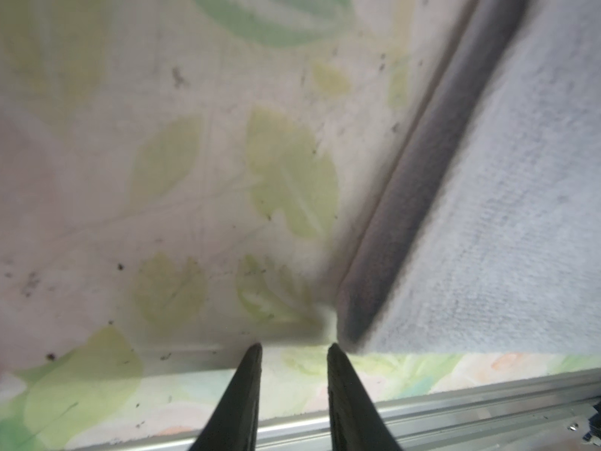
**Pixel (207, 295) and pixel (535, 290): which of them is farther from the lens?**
pixel (535, 290)

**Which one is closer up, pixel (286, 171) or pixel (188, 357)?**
pixel (286, 171)

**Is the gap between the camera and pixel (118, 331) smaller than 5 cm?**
nope

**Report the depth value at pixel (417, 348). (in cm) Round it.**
10 cm

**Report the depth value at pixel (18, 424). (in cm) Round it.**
9 cm

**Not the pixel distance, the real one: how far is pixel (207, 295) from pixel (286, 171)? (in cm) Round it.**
4 cm

